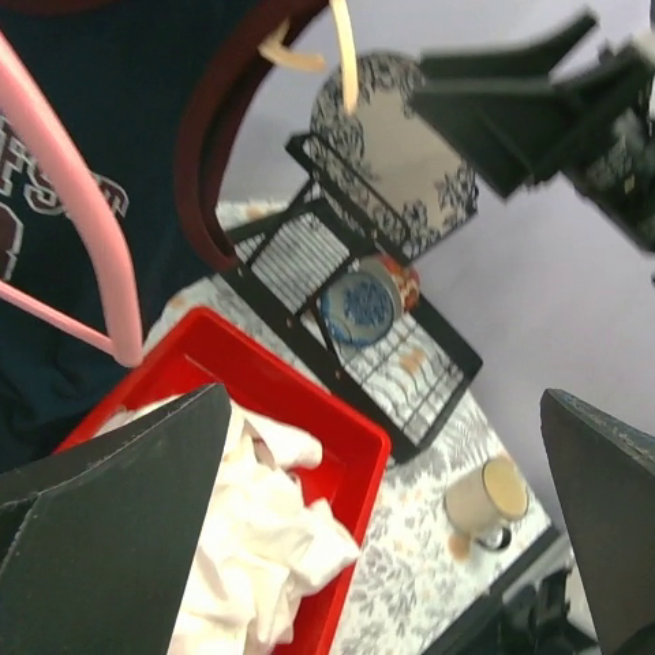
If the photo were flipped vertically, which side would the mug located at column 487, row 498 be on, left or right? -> Right.
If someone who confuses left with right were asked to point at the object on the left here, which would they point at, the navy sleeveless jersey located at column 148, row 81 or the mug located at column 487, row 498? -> The mug.
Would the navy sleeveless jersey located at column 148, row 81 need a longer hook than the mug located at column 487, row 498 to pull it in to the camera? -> No.
